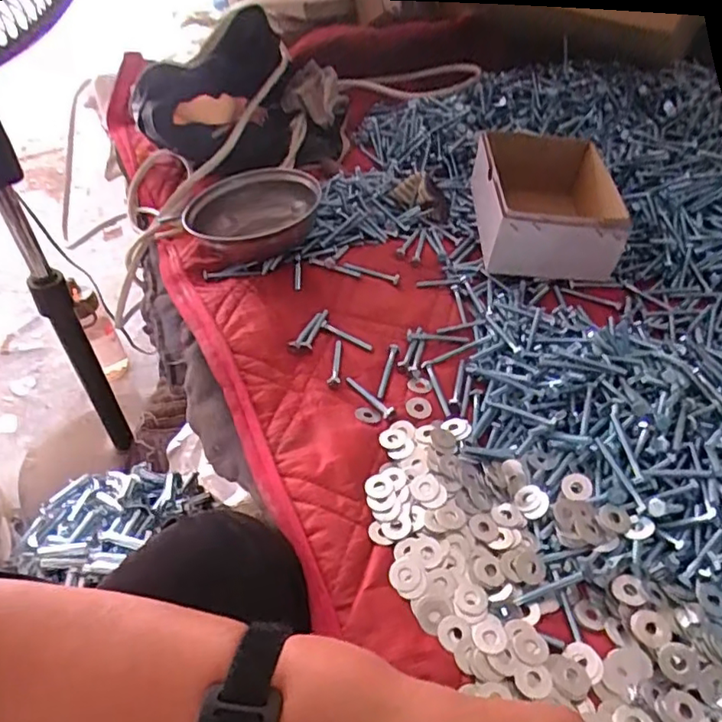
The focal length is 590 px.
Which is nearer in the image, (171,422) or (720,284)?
(720,284)

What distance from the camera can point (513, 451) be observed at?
462 mm

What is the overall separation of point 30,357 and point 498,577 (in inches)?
40.72

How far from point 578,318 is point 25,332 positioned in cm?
105.4

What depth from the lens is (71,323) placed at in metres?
0.763

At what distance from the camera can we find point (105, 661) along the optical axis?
0.263 m

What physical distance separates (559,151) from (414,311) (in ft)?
0.861

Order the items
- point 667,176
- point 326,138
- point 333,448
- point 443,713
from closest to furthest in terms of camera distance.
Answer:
point 443,713
point 333,448
point 667,176
point 326,138

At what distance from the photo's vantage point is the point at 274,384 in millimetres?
508

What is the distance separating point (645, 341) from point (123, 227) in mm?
1068

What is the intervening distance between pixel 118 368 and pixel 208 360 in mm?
668

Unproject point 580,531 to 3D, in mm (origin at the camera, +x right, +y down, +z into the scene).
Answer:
(152, 118, 406)

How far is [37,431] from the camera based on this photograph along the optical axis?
1.023 meters

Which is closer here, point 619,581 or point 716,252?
point 619,581

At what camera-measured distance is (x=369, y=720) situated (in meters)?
0.250

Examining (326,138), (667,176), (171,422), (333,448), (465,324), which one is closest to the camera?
(333,448)

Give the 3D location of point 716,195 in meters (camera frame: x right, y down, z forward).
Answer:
(0.389, -0.181, 0.641)

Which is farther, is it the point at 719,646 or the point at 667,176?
the point at 667,176

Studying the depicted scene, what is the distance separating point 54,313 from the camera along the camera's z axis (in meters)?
0.720

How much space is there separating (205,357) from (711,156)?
1.984ft

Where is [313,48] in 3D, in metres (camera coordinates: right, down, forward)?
(-0.063, -0.418, 0.782)

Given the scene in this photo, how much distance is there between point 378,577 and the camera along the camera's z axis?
1.267ft

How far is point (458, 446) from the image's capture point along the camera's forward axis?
1.490 ft
